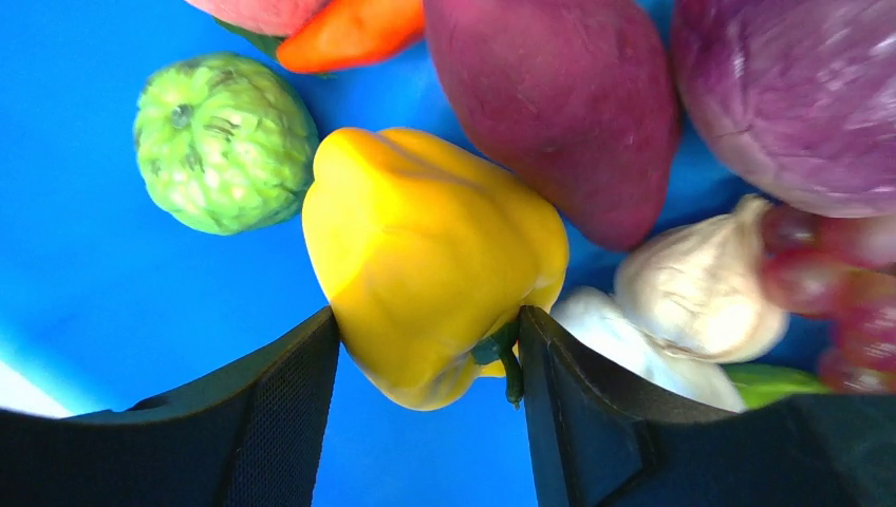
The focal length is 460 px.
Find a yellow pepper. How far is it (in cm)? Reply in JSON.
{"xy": [436, 242], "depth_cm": 11.2}
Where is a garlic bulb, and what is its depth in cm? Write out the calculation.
Pixel: (689, 290)
Edges: (682, 227), (742, 361)
Span in pixels = √((742 − 682)² + (361 − 227)²) = 147 px
Actual span ≈ 4.6 cm
Distance = focal length × actual span / span in pixels = 460 × 4.6 / 147 = 14.4 cm
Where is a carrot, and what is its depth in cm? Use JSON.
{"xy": [359, 32], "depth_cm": 14.5}
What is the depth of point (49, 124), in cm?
16.3
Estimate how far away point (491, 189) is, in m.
0.13
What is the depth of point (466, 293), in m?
0.11
